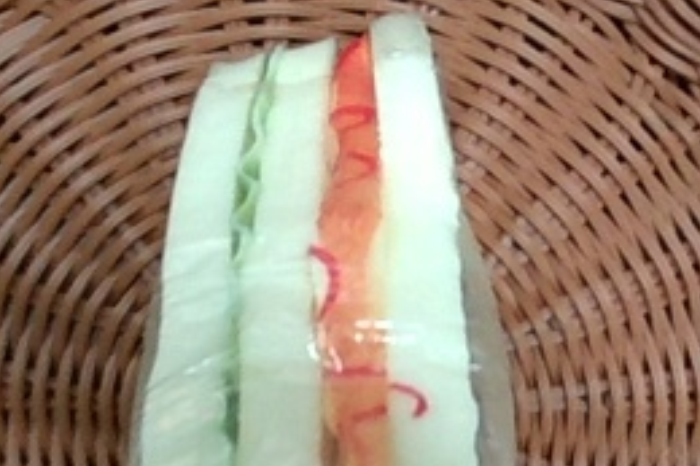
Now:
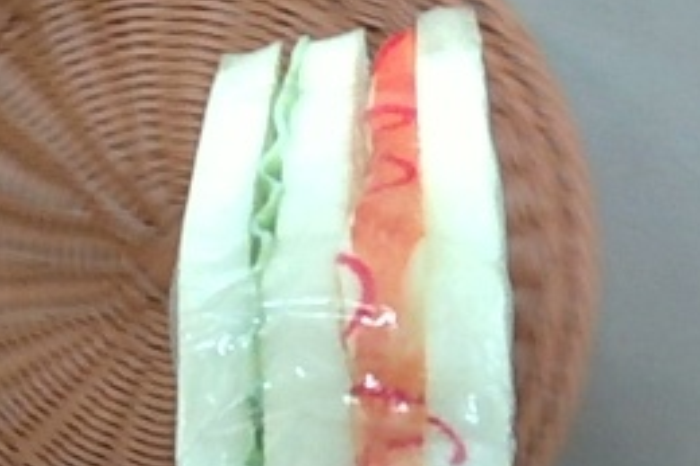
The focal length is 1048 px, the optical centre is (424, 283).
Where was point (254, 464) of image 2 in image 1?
moved
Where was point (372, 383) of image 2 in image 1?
moved
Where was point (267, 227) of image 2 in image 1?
moved
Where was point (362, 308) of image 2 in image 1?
moved
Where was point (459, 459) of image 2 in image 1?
moved
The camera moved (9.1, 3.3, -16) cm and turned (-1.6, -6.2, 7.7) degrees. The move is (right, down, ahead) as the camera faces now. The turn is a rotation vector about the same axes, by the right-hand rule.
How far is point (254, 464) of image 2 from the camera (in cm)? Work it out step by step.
Match in image 1: it moved, so can't triangulate
Estimated depth: about 14.0 cm
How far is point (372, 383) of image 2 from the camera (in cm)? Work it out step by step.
Match in image 1: it moved, so can't triangulate
Estimated depth: about 14.1 cm
